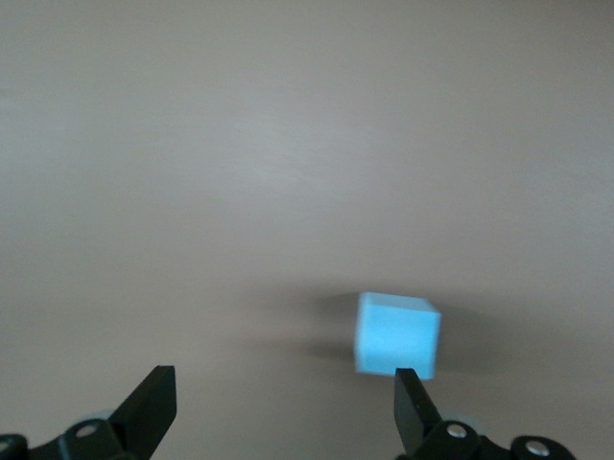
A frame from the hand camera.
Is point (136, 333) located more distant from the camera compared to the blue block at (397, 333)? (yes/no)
Yes
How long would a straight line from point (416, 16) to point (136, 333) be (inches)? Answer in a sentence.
Between point (416, 16) and point (136, 333), the distance is 16.5 inches.
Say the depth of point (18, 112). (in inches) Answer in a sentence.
The distance between the lens and point (18, 112) is 15.0 inches.
